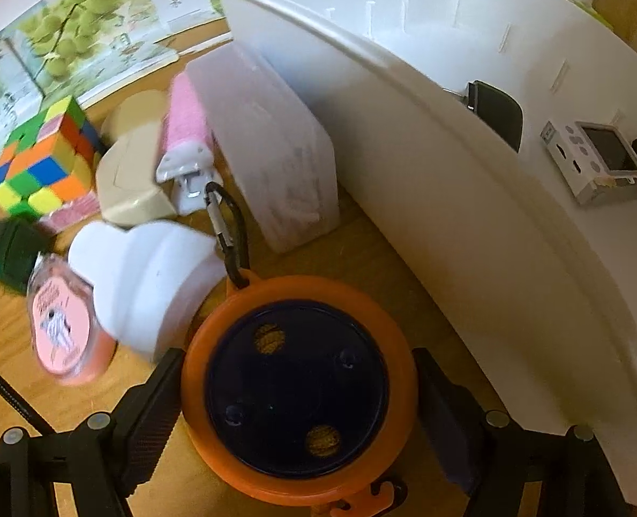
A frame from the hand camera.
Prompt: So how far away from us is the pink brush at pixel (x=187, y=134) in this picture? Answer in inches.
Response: I'd estimate 6 inches.

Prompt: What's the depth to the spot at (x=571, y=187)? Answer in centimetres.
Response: The spot at (x=571, y=187) sits about 16 centimetres away.

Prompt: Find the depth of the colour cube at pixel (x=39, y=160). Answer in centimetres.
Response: About 11 centimetres.

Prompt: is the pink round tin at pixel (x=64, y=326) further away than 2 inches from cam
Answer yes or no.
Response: Yes

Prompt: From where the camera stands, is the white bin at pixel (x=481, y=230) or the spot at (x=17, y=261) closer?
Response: The white bin at pixel (x=481, y=230).

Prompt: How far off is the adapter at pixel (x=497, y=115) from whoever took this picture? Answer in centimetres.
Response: 15 centimetres from the camera.

